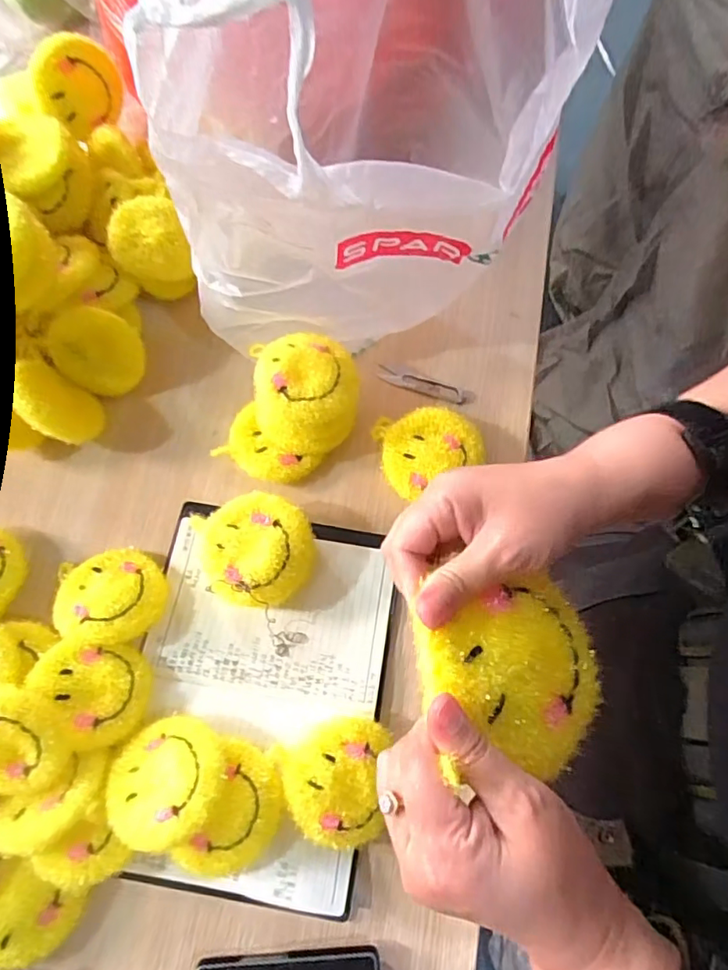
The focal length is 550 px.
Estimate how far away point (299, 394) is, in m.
0.587
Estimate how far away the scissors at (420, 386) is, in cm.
69.7
